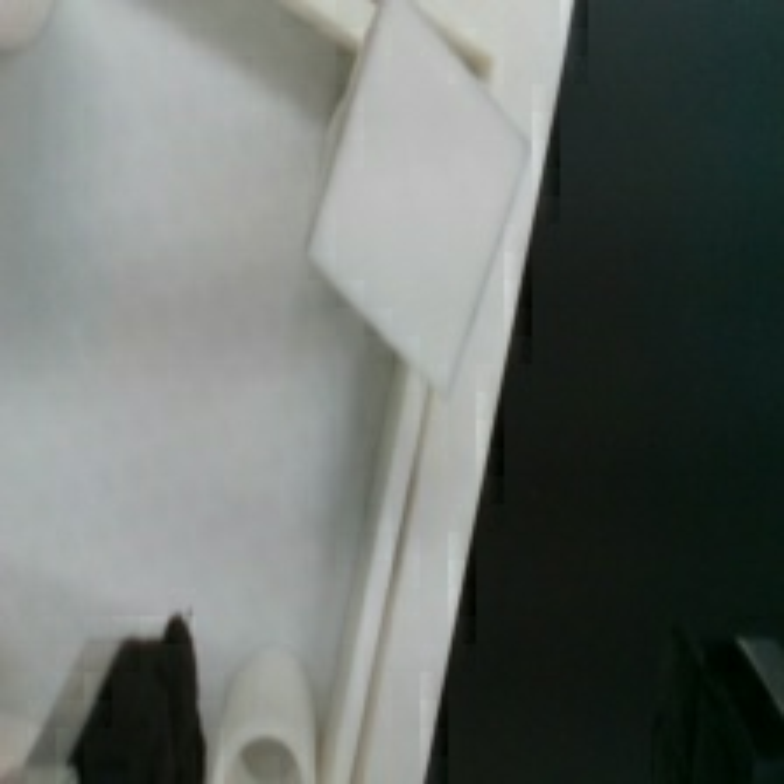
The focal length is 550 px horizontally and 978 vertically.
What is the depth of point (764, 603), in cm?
23.1
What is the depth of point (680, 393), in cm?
21.4
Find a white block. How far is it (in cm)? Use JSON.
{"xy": [421, 211], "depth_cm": 10.0}
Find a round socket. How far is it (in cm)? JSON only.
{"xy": [264, 719], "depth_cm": 17.6}
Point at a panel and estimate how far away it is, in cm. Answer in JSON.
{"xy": [176, 421], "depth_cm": 18.6}
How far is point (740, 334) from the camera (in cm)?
21.5
